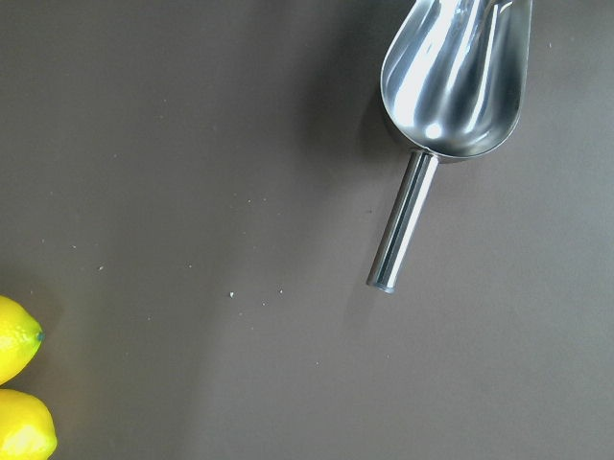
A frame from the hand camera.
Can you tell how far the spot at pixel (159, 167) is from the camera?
32.8 centimeters

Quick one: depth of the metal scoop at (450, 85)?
31.4 centimeters

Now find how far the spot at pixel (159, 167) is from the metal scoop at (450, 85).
21.8 centimeters

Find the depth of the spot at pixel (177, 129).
32.7 centimeters

